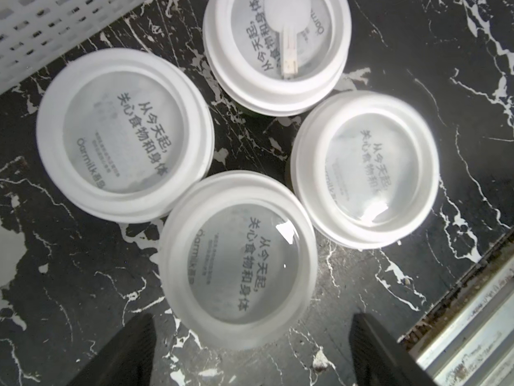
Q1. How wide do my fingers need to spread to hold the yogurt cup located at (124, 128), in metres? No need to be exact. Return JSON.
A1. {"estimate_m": 0.07}

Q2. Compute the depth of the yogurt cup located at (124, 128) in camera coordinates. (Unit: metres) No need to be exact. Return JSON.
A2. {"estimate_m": 0.12}

